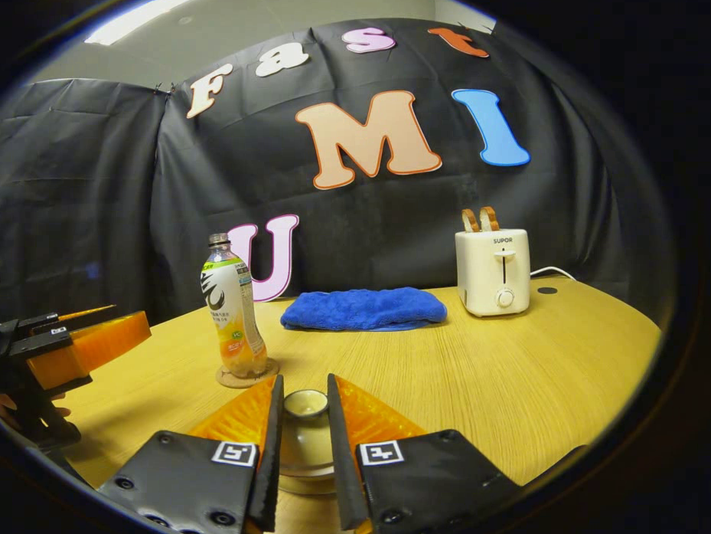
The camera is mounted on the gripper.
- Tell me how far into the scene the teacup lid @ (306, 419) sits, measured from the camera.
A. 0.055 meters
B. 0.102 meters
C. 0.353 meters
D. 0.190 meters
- B. 0.102 meters
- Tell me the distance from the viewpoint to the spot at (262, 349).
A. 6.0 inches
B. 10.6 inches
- B. 10.6 inches
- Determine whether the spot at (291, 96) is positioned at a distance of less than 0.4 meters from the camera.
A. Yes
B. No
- B. No
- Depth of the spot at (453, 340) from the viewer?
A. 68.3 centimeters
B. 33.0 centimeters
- B. 33.0 centimeters
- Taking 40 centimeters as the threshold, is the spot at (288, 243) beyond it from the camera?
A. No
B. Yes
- B. Yes
